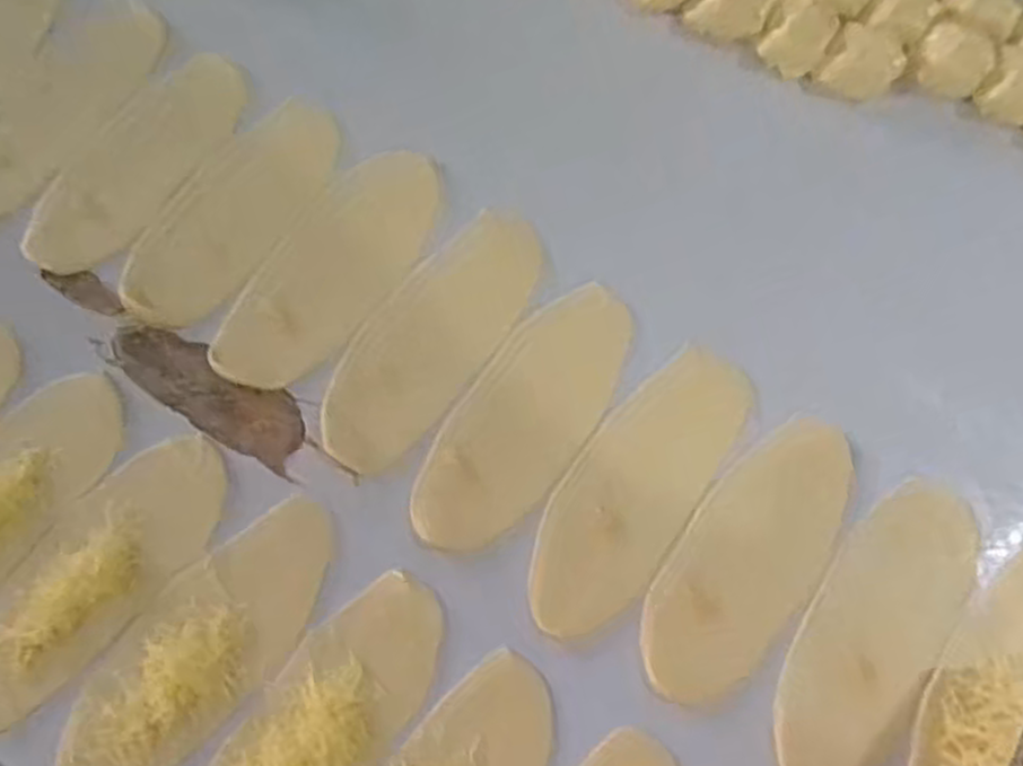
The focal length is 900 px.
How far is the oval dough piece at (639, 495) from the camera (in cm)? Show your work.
Edge pixels: (716, 358), (541, 631)
True size ≈ 18.8 cm
Size in pixels = √((716 − 541)² + (631 − 358)²) = 324 px
Distance = focal length × true size / size in pixels = 900 × 18.8 / 324 = 52.2 cm
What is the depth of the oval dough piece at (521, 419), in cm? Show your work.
Edge pixels: (614, 295), (426, 544)
True size ≈ 18.4 cm
Size in pixels = √((614 − 426)² + (544 − 295)²) = 312 px
Distance = focal length × true size / size in pixels = 900 × 18.4 / 312 = 53.1 cm
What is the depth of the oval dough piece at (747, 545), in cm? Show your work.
Edge pixels: (837, 428), (659, 695)
True size ≈ 18.3 cm
Size in pixels = √((837 − 659)² + (695 − 428)²) = 321 px
Distance = focal length × true size / size in pixels = 900 × 18.3 / 321 = 51.3 cm
